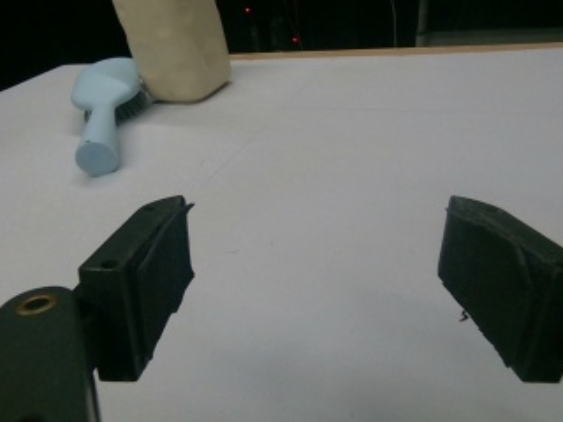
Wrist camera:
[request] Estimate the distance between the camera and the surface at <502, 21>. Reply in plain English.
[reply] 1.395 metres from the camera.
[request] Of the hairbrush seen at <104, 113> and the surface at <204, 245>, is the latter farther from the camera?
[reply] Nope
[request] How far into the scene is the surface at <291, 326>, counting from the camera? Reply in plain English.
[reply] I'd say 0.162 metres.
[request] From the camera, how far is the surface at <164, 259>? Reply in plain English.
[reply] Roughly 0.081 metres from the viewpoint.
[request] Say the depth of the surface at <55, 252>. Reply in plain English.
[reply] 0.234 metres or so.
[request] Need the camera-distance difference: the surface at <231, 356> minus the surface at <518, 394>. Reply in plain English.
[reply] The surface at <231, 356> sits 0.031 metres further back.
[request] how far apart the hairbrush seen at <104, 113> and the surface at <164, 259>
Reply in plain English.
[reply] ~0.310 metres
